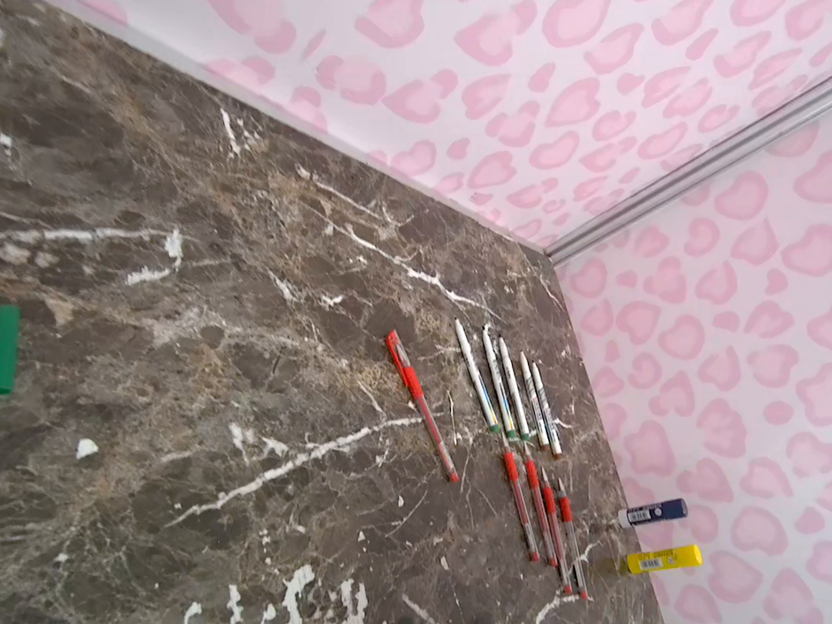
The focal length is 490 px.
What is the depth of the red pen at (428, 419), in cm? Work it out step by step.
Physical span ≈ 15.0 cm
Edges: (389, 333), (457, 481)
Span in the image = sqrt((457 - 389)^2 + (481 - 333)^2) = 163 px
Depth = focal length * physical span / span in the image = 490 * 15.0 / 163 = 45.1 cm
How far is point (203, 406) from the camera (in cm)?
31.5
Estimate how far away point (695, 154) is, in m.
0.772
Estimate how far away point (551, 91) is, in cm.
57.5
